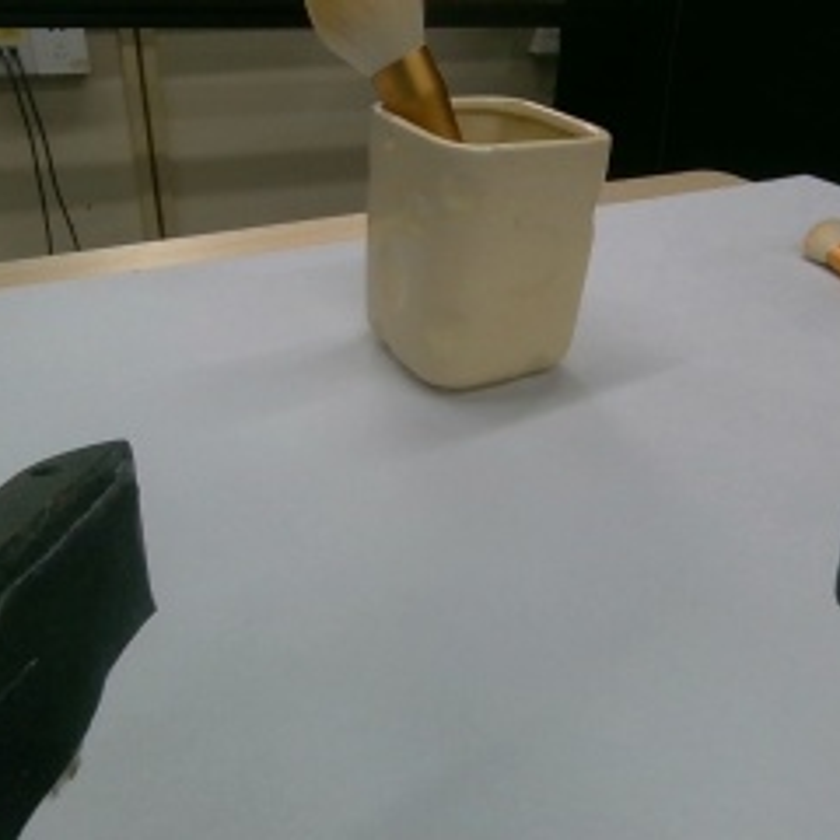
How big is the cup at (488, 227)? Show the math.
Real size ≈ 13.3 cm
Edge pixels: (488, 99), (488, 383)
Size in pixels = 383 - 99 = 284 px
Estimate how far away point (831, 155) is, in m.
1.16
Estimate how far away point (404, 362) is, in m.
0.35
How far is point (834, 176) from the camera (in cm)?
116.4
